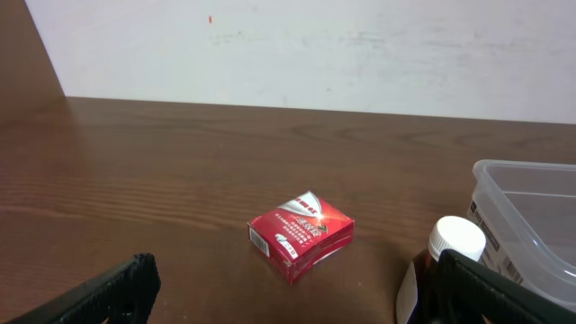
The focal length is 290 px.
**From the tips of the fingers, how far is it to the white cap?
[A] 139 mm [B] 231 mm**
[A] 139 mm

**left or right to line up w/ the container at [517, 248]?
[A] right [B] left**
[A] right

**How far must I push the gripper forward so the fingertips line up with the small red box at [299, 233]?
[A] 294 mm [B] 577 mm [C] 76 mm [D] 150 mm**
[D] 150 mm

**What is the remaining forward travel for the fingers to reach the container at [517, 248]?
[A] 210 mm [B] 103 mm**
[B] 103 mm

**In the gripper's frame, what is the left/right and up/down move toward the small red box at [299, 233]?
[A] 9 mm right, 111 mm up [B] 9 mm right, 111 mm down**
[B] 9 mm right, 111 mm down

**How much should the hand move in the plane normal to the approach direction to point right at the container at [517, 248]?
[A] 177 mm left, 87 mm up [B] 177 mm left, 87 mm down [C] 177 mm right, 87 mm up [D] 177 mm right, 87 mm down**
[D] 177 mm right, 87 mm down

